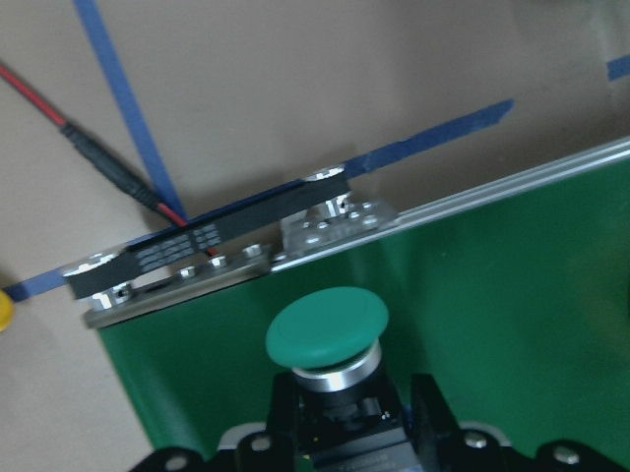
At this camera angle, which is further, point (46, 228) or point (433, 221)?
point (46, 228)

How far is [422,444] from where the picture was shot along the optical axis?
0.139m

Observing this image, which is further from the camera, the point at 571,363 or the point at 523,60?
the point at 523,60

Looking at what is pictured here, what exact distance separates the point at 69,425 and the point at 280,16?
0.262 metres

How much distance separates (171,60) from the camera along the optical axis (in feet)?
0.745

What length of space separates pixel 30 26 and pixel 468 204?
0.222 meters

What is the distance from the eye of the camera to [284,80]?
231mm

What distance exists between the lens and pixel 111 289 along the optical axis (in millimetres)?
185

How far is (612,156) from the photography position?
177 millimetres

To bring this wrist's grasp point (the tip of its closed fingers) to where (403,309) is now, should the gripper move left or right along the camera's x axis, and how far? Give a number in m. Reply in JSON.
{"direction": "right", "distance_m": 0.023}

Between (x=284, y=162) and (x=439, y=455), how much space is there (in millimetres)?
163

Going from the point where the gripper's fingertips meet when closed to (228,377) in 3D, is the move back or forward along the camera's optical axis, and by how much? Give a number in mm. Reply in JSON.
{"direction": "forward", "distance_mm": 31}

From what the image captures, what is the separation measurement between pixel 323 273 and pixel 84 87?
0.513 ft

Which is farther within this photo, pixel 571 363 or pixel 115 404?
pixel 115 404

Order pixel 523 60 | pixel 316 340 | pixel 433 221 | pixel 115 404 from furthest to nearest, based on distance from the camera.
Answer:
pixel 115 404 → pixel 523 60 → pixel 433 221 → pixel 316 340

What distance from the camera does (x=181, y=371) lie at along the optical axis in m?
0.190

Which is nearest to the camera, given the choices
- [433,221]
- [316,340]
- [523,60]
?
[316,340]

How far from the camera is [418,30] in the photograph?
228 millimetres

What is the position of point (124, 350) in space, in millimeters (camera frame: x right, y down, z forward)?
(-79, 46, 188)

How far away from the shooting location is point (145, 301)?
18.3cm

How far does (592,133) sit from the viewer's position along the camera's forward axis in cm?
24.3

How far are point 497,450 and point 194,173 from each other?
19.0cm

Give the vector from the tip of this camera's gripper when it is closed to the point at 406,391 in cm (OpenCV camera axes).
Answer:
(2.5, 0.8, 3.5)

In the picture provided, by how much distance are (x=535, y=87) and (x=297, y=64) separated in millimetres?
123

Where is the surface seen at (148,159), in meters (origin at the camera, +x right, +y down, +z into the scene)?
(-0.088, -0.041, 0.238)

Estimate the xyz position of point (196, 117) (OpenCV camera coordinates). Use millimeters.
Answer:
(-62, -62, 234)

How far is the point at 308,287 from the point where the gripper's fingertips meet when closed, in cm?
4.7
